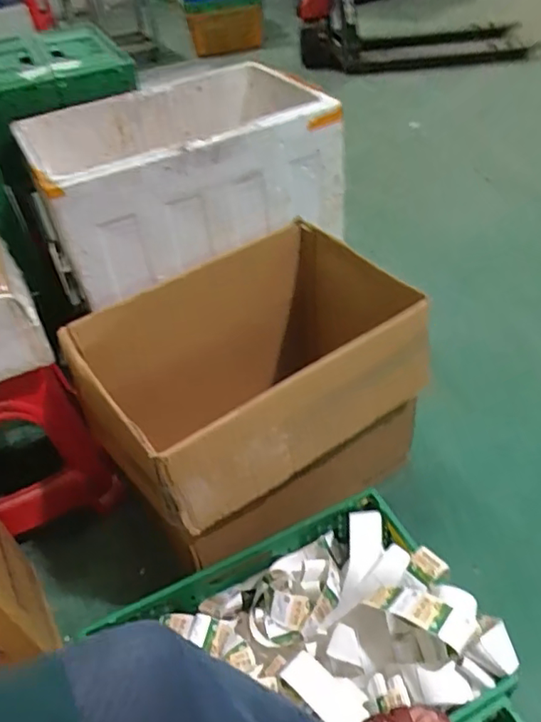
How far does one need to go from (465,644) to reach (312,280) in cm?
77.4

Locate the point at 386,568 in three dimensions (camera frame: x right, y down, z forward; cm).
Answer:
(20.3, 36.1, 98.1)

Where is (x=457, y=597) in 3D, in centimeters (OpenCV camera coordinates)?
(29.4, 37.3, 88.7)

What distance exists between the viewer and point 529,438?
134.0 centimetres

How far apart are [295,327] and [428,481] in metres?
0.49

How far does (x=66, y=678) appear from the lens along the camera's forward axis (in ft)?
1.52

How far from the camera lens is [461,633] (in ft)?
2.81

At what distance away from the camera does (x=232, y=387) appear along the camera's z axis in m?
1.38

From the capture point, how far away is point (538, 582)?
1166 millimetres

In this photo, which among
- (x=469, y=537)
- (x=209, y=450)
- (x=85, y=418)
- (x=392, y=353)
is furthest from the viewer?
(x=469, y=537)

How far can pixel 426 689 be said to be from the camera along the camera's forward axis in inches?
34.67

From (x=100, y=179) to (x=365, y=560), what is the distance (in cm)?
88.5

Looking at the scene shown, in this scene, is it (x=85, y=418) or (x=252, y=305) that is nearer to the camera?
(x=85, y=418)

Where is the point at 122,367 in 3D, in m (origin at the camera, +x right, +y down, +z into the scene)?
(-0.324, 0.015, 1.237)

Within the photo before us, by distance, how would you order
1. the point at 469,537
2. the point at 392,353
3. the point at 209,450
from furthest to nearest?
the point at 469,537, the point at 392,353, the point at 209,450

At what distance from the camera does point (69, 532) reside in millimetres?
1291

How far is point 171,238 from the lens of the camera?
1.22 m

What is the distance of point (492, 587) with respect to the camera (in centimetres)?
119.0

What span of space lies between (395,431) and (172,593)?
55.9cm

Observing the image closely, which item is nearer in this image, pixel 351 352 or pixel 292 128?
pixel 351 352

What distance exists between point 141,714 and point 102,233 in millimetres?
930

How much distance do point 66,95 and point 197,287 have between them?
0.84 meters

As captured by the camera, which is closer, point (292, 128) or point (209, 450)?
point (209, 450)
